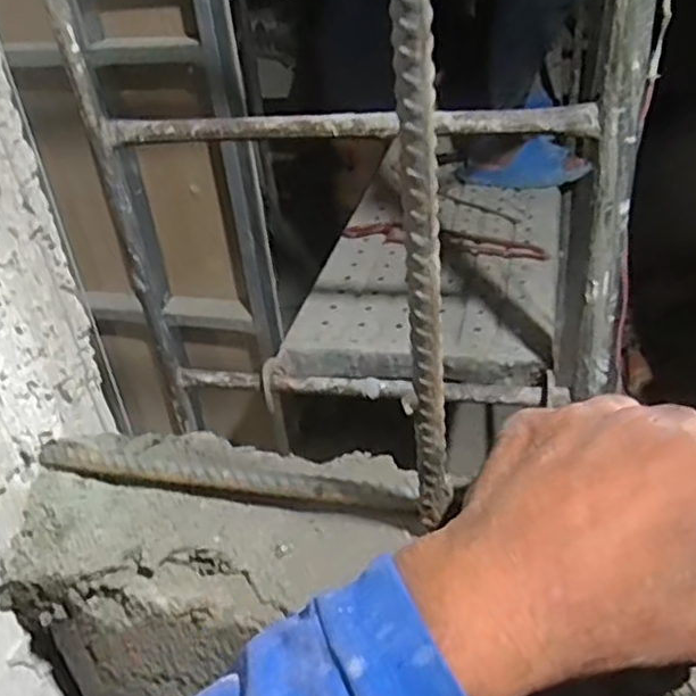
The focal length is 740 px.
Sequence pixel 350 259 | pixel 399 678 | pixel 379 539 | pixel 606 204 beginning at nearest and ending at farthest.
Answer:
1. pixel 399 678
2. pixel 379 539
3. pixel 606 204
4. pixel 350 259

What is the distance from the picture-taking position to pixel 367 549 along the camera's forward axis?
29.8cm

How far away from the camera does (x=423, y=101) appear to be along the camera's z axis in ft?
0.660

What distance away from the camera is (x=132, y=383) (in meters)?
2.109

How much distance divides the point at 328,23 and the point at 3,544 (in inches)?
78.97

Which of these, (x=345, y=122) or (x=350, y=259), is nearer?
(x=345, y=122)

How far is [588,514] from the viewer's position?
223 mm

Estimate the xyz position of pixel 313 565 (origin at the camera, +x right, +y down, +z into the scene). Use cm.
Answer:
(-1.4, 8.8, 29.6)

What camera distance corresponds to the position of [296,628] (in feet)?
0.771

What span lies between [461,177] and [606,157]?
910 mm

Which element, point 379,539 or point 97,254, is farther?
point 97,254

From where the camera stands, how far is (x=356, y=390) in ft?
3.411

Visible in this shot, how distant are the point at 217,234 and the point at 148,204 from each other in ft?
0.602

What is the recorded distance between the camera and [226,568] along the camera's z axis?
0.306m

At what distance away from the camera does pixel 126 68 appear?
4.866 feet

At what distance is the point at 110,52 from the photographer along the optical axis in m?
1.467

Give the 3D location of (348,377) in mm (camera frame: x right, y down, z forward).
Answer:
(1, 43, 1101)

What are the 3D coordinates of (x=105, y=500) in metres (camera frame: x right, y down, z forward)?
(-0.110, 0.069, 0.333)

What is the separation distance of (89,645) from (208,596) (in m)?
0.072

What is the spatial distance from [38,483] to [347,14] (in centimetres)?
192.7

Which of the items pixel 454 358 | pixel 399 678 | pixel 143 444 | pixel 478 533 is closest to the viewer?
pixel 399 678

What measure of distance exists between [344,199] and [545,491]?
2.244m

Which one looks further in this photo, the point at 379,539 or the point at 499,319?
the point at 499,319
